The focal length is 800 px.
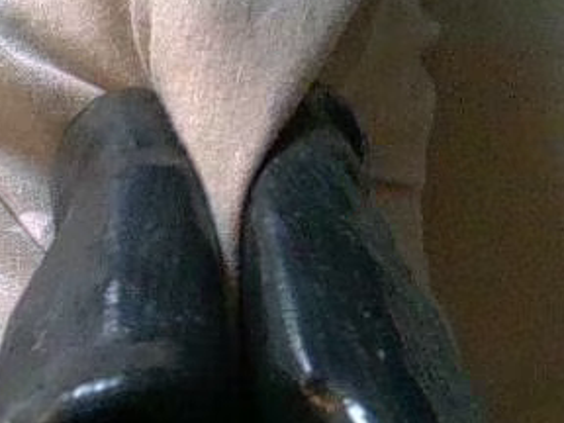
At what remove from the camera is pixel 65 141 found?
0.265ft

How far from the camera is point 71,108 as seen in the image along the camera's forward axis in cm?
8.7

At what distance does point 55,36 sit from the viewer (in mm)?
90

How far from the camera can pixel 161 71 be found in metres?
0.075

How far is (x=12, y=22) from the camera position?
92 mm

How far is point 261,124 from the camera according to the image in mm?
69

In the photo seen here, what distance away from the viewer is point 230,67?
71 millimetres

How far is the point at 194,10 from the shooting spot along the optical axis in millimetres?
74

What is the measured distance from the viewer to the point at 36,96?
0.291 feet

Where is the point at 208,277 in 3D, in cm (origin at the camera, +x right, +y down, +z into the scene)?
(-0.6, 0.5, 6.0)
